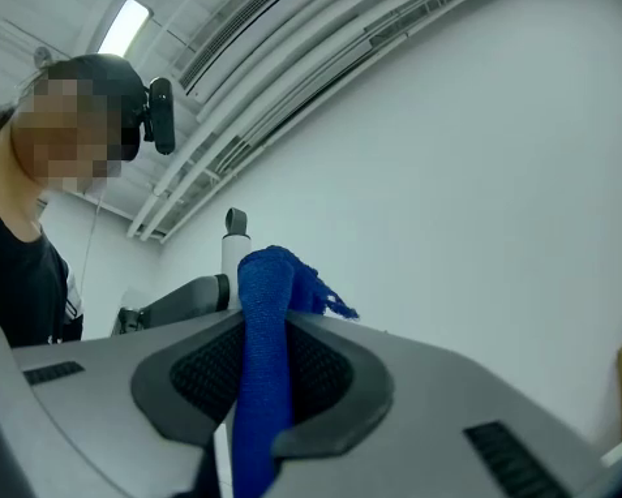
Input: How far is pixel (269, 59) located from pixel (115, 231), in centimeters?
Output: Looks like 261.2 cm.
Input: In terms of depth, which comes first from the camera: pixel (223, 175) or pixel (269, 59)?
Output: That's pixel (269, 59).
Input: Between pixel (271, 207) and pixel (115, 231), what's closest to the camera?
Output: It's pixel (271, 207).
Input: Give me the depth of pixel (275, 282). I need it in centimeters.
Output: Depth: 10.6 cm.
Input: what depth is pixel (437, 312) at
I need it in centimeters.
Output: 64.5 cm or so.
